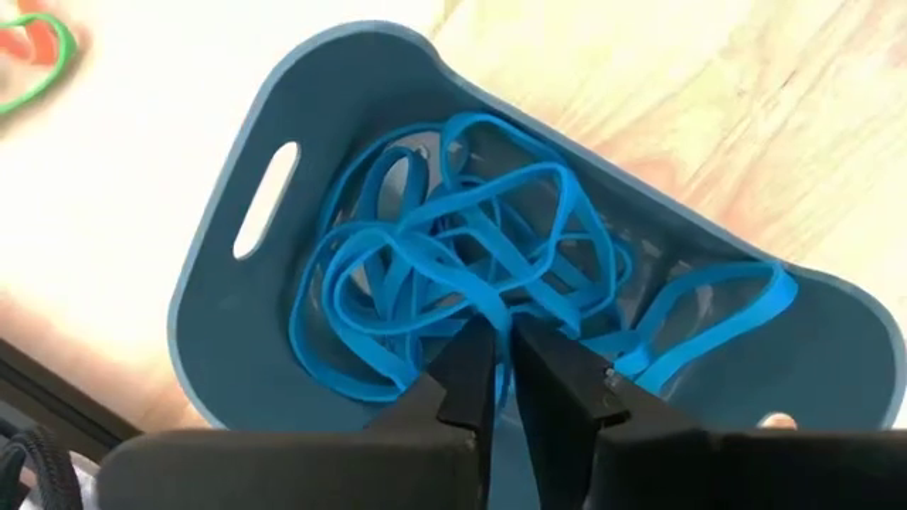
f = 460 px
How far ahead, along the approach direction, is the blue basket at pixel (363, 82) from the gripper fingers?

2.4 centimeters.

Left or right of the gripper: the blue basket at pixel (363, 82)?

Left.

